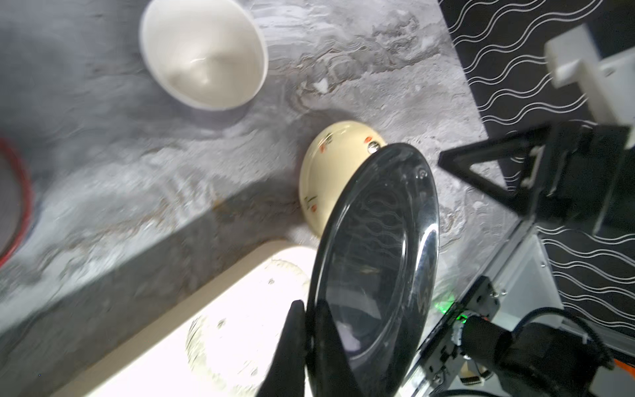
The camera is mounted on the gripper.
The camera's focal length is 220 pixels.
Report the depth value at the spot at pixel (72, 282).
~0.196m.
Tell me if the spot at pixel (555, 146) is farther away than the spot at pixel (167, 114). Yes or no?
No.
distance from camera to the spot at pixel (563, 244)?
~0.474m.
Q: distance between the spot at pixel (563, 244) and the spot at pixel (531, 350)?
~0.327m.
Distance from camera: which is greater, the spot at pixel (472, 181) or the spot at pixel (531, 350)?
The spot at pixel (531, 350).
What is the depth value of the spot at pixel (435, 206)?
~0.155m.
